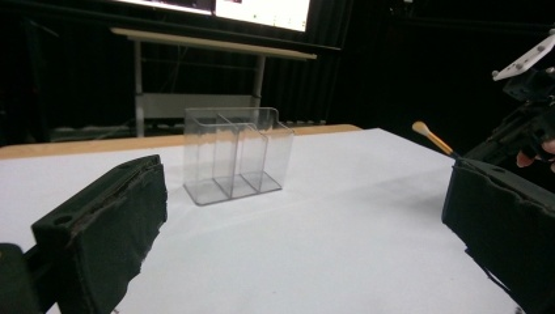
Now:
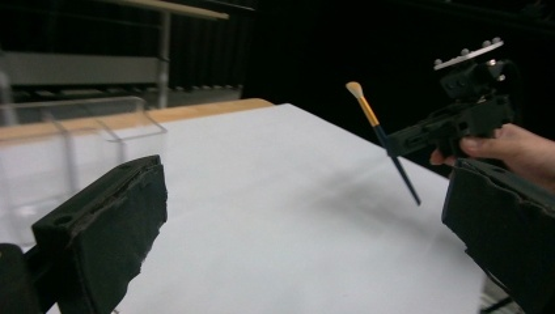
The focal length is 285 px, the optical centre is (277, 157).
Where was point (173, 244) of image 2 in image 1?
[294, 220]
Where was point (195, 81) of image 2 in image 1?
[280, 117]
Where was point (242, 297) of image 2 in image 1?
[354, 265]
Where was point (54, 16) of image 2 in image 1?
[177, 65]
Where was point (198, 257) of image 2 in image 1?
[315, 232]
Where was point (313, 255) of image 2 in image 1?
[414, 246]
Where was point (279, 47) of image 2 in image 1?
[364, 82]
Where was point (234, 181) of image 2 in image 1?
[337, 184]
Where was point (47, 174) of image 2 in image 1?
[218, 155]
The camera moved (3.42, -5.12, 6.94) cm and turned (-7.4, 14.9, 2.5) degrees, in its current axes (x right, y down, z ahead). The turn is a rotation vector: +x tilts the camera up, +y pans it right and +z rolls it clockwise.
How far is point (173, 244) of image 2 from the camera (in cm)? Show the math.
Same point in image 1: (294, 220)
Lens distortion: small
Without the rotation = (294, 220) rotated by (7.4, -14.9, -2.5) degrees = (221, 184)
Parallax in y = 184 - 244 = -60 px
Pixels from centre = 184 - 157 = 27 px
Depth = (focal length * move down - pixels from centre * move ahead) / parallax = (285 * (-5.12) - 27 * 6.94) / (-60) = (-1459.2 - 187.38) / (-60) = -1646.58 / (-60) = 27.4 cm
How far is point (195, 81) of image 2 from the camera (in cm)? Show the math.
Same point in image 1: (280, 117)
Lens distortion: small
Without the rotation = (280, 117) rotated by (7.4, -14.9, -2.5) degrees = (201, 78)
Parallax in x = 201 - 195 = 6 px, too small to triangulate
Depth by eye ≈ 253.3 cm
